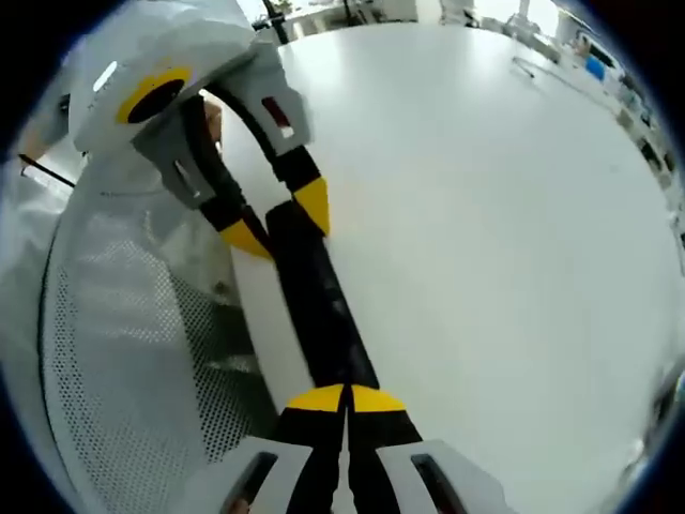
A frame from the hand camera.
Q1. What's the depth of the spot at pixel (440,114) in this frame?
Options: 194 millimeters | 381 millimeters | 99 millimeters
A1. 194 millimeters

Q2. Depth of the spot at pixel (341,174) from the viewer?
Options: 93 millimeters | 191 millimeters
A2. 191 millimeters

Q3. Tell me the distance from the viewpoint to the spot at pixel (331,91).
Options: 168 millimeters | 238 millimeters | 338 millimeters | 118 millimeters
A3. 238 millimeters

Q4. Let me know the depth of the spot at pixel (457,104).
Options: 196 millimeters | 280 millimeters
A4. 196 millimeters

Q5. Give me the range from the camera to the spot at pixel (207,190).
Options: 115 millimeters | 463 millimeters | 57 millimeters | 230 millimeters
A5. 115 millimeters

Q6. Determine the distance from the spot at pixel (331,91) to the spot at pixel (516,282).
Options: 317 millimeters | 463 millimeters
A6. 317 millimeters

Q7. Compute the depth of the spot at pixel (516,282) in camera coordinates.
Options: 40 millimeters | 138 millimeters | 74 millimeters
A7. 138 millimeters

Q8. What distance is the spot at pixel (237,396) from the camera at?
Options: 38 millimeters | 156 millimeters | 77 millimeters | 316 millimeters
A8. 156 millimeters

